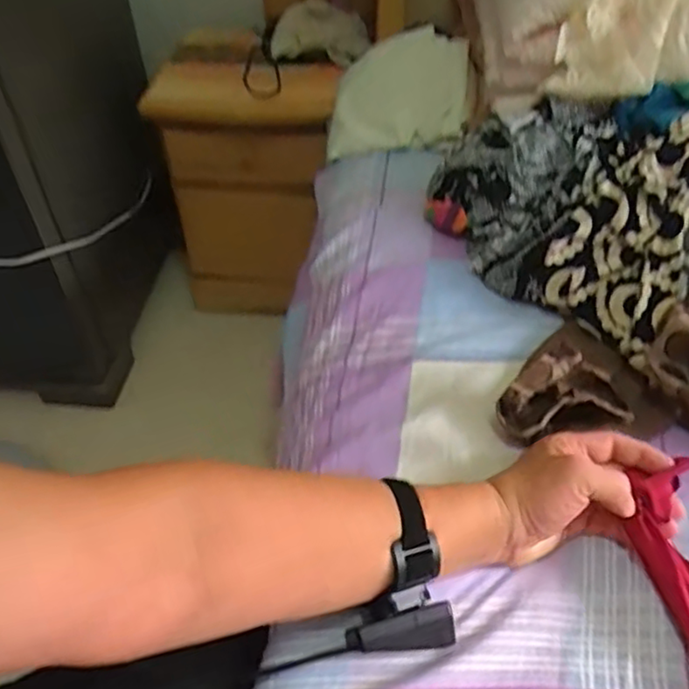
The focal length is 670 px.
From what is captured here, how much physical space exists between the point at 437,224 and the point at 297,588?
481 millimetres

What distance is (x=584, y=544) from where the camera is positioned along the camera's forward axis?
52.2 centimetres

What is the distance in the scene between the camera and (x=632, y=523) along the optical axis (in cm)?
50.1

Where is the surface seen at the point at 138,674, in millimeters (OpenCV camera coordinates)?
(-136, 217, 441)

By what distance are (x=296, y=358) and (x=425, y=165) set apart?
1.034 feet

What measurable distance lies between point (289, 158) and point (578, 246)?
65.4 centimetres

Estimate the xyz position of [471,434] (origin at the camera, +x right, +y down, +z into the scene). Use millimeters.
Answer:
(109, 77, 572)

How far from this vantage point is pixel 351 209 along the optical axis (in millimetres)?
827

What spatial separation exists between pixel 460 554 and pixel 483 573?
0.145 feet

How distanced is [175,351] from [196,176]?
42.1 cm

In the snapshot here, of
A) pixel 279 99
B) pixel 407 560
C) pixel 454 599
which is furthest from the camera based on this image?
pixel 279 99

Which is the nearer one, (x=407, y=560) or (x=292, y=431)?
(x=407, y=560)

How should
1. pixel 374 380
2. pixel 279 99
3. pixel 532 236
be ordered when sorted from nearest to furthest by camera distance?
pixel 374 380 → pixel 532 236 → pixel 279 99

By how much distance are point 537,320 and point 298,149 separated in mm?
644

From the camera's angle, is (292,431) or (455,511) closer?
(455,511)

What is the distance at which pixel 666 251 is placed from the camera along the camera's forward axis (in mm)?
604

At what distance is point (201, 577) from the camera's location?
34.2cm

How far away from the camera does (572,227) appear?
64.7 centimetres

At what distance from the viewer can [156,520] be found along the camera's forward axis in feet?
1.07

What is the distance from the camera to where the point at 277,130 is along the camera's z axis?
1.13 metres

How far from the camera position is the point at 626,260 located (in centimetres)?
62.8

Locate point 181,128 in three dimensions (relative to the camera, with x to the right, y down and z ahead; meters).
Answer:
(-0.280, -0.372, 1.152)

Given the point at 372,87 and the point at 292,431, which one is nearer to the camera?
the point at 292,431
